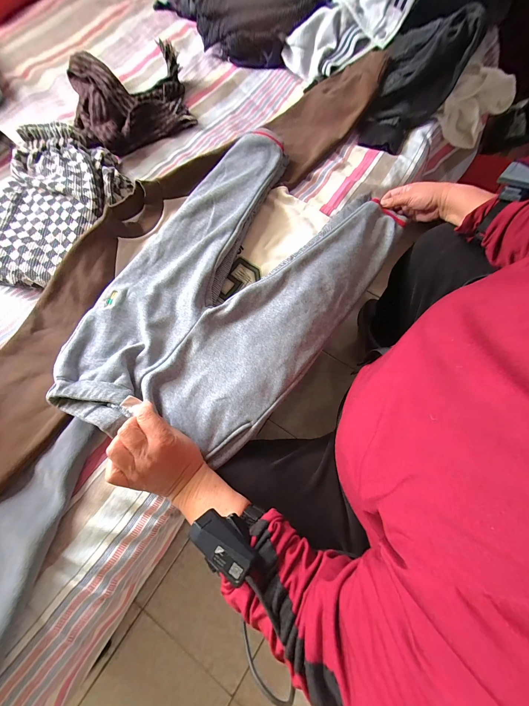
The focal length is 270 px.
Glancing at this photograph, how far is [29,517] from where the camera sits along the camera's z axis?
353mm

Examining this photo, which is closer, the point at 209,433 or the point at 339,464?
the point at 339,464

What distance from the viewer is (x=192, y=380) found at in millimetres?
418

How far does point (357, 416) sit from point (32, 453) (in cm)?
45.1

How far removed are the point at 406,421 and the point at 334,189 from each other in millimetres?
537

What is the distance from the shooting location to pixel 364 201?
55.1 centimetres

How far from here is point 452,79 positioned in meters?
0.585

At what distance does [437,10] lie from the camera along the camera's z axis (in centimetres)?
65.2

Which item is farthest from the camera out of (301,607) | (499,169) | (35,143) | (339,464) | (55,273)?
(499,169)

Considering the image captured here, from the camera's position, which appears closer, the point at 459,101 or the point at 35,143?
the point at 35,143

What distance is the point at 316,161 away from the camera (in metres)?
0.599

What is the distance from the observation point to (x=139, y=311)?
444 mm

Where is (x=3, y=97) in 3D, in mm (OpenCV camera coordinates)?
(-649, -635, 664)

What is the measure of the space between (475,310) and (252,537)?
1.060ft

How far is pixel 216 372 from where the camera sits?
42.3 cm

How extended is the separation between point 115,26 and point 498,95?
40.46 inches

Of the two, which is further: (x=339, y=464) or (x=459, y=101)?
(x=459, y=101)

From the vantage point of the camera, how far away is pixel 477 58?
74.5 cm

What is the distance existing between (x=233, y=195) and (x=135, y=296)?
10.96 inches

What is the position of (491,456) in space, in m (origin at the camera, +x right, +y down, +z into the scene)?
(0.146, 0.066, 0.171)

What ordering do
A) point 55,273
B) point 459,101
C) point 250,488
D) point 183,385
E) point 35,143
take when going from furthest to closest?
point 459,101 → point 35,143 → point 55,273 → point 183,385 → point 250,488

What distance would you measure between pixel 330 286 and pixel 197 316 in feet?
0.775

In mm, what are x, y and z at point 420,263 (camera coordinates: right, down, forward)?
(293, -168, 500)
